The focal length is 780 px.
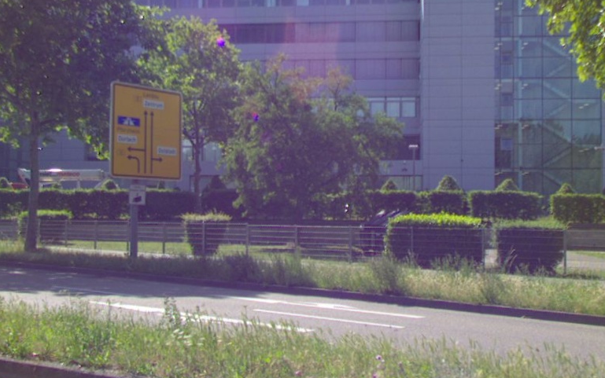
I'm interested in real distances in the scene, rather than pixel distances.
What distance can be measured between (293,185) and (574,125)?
144 ft

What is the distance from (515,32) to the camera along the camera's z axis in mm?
74412

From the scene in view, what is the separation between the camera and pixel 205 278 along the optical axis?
18.3m

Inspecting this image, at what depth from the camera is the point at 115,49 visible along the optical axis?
24120mm

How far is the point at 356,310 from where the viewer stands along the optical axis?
13.8 metres

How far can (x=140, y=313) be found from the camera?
12041 millimetres

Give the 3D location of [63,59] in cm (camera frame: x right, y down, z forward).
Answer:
(-779, -410, 2540)

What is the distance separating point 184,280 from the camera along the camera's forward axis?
18525mm

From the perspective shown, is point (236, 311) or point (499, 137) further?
point (499, 137)

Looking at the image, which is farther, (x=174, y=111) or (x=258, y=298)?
(x=174, y=111)

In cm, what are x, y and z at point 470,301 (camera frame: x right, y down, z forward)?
(293, 191, 1379)

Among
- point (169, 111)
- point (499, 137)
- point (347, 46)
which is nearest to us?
point (169, 111)

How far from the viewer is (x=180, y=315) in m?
12.0

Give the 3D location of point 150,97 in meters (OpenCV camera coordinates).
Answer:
(-4.50, -2.65, 23.12)

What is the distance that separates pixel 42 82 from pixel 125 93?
365 cm

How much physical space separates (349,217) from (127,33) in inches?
888

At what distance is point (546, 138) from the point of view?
7365 centimetres

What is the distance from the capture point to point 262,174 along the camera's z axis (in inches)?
1404

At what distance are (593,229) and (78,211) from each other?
1177 inches

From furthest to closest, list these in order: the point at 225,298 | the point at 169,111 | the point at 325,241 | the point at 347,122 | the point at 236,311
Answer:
1. the point at 325,241
2. the point at 347,122
3. the point at 169,111
4. the point at 225,298
5. the point at 236,311

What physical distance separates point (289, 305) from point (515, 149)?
6346 cm

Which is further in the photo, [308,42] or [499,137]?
[308,42]

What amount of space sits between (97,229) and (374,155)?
17.3m
